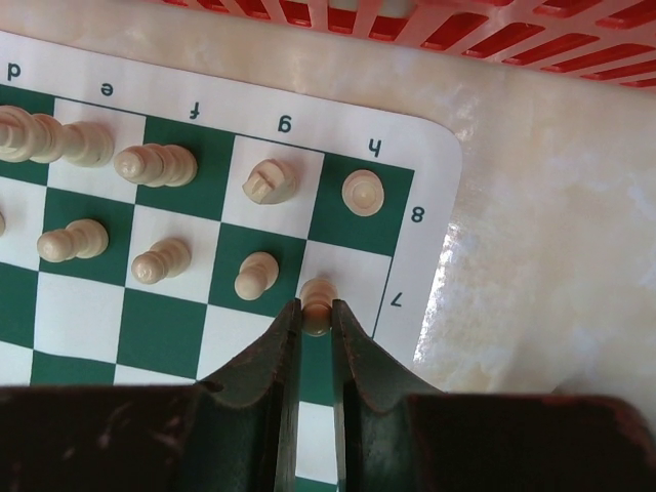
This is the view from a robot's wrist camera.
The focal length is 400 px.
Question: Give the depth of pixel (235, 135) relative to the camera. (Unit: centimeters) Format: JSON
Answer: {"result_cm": 16.2}

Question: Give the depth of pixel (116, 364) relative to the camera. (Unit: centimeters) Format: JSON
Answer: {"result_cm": 18.1}

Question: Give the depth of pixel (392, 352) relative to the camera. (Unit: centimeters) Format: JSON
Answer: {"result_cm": 17.8}

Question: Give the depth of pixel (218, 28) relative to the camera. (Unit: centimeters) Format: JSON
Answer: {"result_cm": 15.4}

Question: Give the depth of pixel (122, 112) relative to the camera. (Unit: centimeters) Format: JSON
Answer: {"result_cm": 16.0}

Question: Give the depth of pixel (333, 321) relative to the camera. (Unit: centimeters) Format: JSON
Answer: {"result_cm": 12.0}

